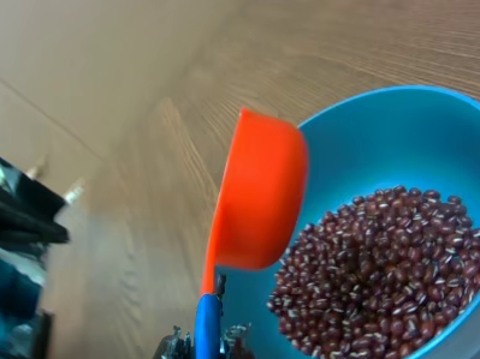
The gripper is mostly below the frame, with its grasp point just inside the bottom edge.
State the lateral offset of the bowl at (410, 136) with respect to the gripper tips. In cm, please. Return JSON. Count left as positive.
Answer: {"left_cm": -10.9}
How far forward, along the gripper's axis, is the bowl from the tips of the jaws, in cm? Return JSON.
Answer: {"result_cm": 14.8}
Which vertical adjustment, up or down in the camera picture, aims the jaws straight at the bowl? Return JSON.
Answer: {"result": "up"}
